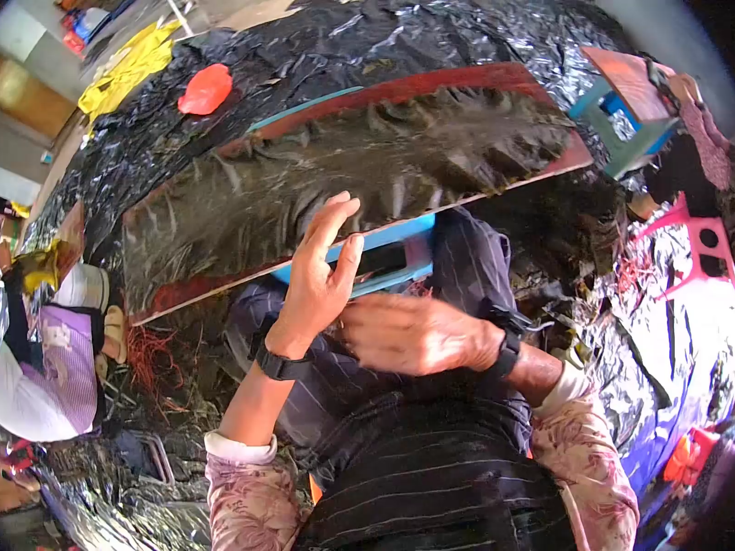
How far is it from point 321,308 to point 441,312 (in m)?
0.117

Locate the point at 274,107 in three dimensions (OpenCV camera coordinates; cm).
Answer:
(-35.6, -66.4, 92.6)

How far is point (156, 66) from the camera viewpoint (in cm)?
99.9

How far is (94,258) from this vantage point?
2.848 feet

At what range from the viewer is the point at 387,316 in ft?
0.851

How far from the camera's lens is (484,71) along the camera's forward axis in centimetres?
38.4

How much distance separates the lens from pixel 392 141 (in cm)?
37.7

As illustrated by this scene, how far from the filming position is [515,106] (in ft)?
1.207

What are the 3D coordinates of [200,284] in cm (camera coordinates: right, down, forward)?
(-25.6, 1.4, 38.1)

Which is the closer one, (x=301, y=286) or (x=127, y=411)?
(x=301, y=286)

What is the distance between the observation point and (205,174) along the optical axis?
0.407 meters

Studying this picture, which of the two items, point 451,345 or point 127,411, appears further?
point 127,411

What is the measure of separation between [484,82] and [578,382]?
48.0cm

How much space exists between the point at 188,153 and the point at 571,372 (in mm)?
1365

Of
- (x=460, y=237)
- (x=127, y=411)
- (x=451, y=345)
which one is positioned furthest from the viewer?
(x=127, y=411)

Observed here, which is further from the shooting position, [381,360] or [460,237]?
[460,237]

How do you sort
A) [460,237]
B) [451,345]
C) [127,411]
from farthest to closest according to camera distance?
[127,411]
[460,237]
[451,345]

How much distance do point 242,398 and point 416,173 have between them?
1.175ft

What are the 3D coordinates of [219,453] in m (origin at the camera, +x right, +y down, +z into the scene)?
(-0.158, 0.199, 0.235)

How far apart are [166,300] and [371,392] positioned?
0.361 metres

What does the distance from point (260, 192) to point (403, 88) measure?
291mm

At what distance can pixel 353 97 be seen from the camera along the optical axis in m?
0.398

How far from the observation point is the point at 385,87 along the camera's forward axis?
0.397m
